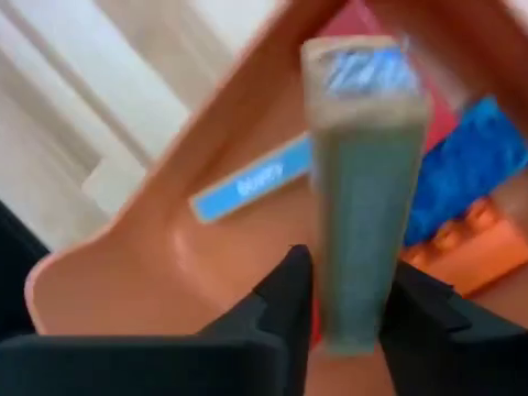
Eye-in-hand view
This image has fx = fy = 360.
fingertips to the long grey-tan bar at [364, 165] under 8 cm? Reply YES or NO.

YES

